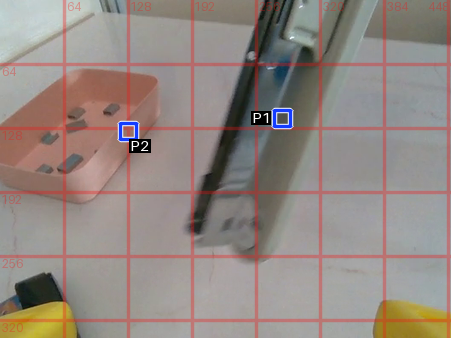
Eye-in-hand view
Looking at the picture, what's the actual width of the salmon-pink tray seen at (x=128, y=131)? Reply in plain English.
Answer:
Best guess: 194 mm.
